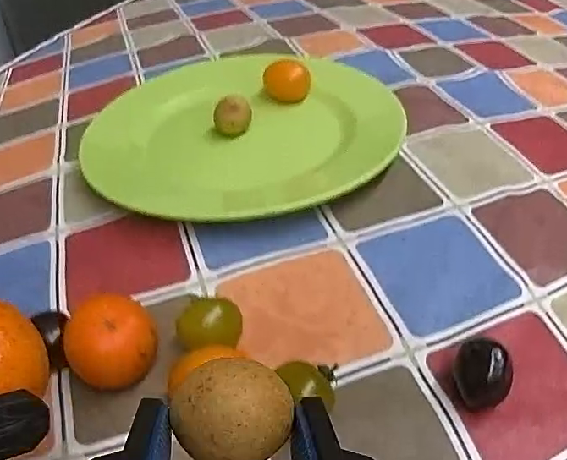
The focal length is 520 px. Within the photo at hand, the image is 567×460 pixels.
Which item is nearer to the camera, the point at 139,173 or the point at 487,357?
the point at 487,357

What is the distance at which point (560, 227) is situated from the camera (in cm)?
27.5

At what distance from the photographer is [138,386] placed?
0.21m

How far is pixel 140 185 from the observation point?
0.30m

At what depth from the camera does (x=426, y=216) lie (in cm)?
28.6

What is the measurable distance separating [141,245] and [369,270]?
0.406ft

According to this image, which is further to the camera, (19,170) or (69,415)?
(19,170)

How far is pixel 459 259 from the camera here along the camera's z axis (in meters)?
0.26

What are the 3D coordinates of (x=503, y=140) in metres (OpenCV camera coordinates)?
(0.158, -0.065, 0.347)

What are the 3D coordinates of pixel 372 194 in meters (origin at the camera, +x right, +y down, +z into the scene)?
(0.053, -0.021, 0.304)

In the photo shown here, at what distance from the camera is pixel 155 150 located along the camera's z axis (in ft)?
1.14

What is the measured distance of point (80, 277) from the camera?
264mm

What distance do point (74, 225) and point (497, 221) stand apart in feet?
0.82

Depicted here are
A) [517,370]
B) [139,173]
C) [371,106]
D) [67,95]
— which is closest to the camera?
[517,370]

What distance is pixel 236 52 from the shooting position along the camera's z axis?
1.626 ft

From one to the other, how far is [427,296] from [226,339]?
0.10 meters

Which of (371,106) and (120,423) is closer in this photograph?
(120,423)

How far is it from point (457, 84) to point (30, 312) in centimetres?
36.8

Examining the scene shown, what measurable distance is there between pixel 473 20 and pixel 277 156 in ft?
1.26

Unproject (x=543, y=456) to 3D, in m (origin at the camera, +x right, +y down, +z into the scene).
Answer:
(0.105, 0.086, 0.174)

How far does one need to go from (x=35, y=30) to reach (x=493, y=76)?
958 mm

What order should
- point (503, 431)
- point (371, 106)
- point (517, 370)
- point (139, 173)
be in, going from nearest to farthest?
1. point (503, 431)
2. point (517, 370)
3. point (139, 173)
4. point (371, 106)

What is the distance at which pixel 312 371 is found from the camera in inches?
7.34
